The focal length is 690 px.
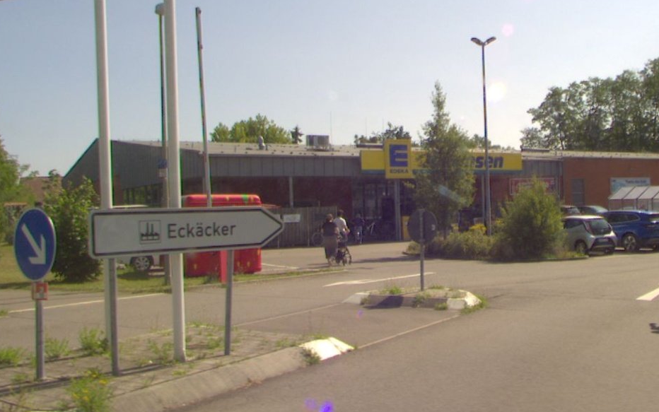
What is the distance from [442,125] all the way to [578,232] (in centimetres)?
713

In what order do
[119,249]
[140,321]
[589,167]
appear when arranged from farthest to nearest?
[589,167]
[140,321]
[119,249]

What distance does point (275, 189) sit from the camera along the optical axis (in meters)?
41.9

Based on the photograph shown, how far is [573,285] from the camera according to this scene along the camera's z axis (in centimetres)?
1418

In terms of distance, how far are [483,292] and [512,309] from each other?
247 centimetres

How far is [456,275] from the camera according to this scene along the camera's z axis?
59.9ft

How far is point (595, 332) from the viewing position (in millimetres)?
8646

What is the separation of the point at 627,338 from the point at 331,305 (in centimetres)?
520

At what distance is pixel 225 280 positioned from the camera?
1588 cm

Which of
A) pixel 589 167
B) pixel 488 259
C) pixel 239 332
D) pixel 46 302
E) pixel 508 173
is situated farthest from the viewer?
pixel 589 167

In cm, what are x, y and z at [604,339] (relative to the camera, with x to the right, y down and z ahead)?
(341, 159, 828)

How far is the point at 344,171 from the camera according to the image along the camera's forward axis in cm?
3755

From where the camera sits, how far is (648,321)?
9.51m

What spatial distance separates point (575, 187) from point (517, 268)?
36.4m

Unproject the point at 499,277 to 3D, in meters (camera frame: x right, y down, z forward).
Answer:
(4.30, 1.72, 17.11)

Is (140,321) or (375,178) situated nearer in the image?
(140,321)

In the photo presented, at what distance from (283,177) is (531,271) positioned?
25101 mm

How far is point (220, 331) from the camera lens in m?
8.35

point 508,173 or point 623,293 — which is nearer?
point 623,293

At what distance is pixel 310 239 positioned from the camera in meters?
36.4

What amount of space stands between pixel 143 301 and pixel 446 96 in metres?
18.9

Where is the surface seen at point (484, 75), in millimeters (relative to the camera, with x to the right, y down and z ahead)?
(6084, -4878, 26587)

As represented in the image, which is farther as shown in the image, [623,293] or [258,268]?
[258,268]
